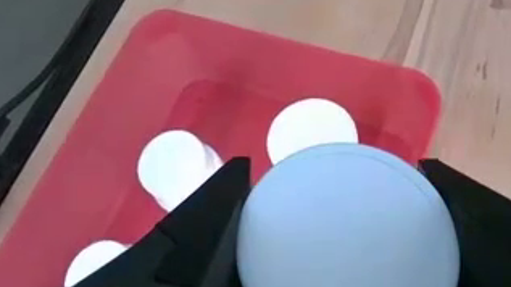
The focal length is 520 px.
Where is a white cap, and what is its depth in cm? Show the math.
Location: (313, 121)
Edges: (269, 136), (350, 116)
Size in pixels = sqrt((350 - 269)^2 + (136 - 116)^2) = 83 px
Real size ≈ 4.2 cm
Distance from the camera = focal length * real size / size in pixels = 520 * 4.2 / 83 = 26.3 cm
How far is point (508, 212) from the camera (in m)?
0.079
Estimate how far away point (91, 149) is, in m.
0.299
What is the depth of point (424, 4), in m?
0.368
